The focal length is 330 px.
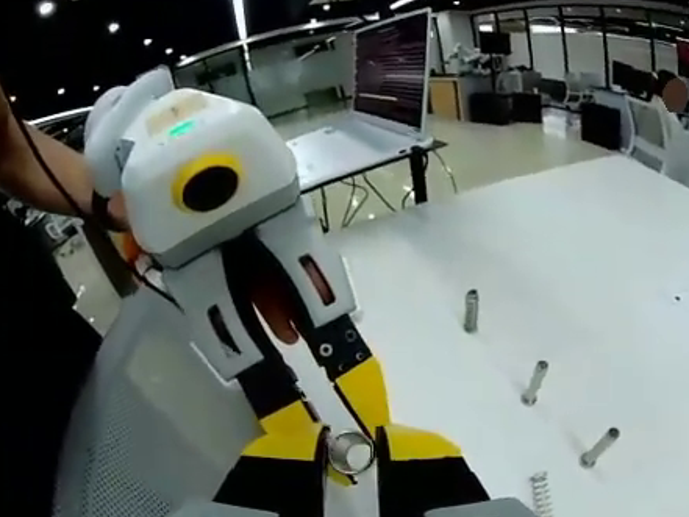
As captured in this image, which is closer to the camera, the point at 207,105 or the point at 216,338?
the point at 207,105

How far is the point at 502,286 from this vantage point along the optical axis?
1.368 ft

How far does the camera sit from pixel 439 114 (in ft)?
15.821

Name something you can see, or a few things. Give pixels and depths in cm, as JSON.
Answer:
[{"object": "coil", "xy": [352, 453], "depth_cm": 10.2}]

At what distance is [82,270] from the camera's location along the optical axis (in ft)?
9.535

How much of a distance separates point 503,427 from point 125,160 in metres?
0.340

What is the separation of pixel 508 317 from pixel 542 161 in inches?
126.82

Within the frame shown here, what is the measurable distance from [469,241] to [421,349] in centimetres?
24.3

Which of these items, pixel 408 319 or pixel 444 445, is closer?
pixel 444 445

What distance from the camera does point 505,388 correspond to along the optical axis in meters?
0.289

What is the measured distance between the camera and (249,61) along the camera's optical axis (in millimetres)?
5083

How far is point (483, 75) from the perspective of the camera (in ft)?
13.915

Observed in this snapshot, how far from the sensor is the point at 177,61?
4.764 meters

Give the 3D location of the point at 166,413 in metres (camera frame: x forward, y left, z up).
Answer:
(0.251, 0.167, -0.141)

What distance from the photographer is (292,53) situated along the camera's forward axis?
512.8 cm

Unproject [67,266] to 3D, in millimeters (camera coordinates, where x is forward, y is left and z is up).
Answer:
(3228, 3636, -19)

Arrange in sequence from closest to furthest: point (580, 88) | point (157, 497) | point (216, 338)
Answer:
point (216, 338) < point (157, 497) < point (580, 88)

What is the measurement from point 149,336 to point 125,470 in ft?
0.444
